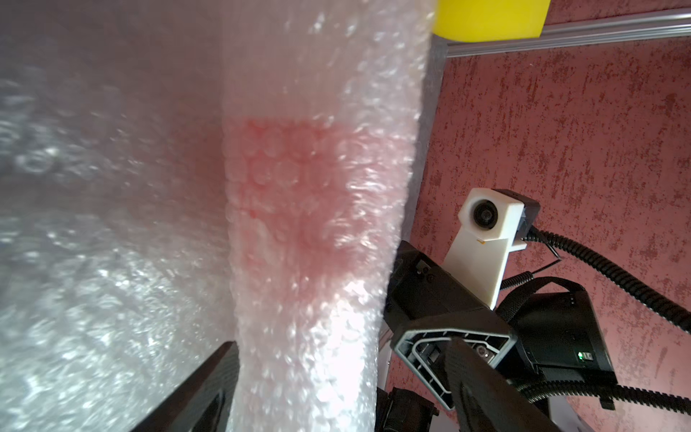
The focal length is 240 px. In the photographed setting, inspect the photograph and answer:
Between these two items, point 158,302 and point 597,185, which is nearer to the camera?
point 158,302

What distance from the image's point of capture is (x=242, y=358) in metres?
0.128

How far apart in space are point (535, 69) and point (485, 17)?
602 mm

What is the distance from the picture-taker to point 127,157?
10.9 centimetres

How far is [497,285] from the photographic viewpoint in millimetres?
183

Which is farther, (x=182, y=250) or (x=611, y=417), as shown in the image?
(x=611, y=417)

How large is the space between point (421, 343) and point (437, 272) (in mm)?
74

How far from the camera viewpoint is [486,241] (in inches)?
7.35

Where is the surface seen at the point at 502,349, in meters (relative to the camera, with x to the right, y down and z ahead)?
(0.101, 0.079, 0.152)

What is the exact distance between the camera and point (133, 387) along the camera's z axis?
0.414ft

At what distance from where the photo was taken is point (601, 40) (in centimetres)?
53.5

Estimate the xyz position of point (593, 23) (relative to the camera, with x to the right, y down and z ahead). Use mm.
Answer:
(544, -387, 525)

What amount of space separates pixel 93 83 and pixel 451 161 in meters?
0.727

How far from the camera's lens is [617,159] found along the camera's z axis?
52.8 cm

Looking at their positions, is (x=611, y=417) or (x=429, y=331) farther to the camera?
(x=611, y=417)

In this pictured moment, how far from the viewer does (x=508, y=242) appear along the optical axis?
0.177m

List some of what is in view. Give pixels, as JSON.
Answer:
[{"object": "red goblet", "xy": [299, 194]}]

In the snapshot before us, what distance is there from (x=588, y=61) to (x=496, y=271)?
684mm
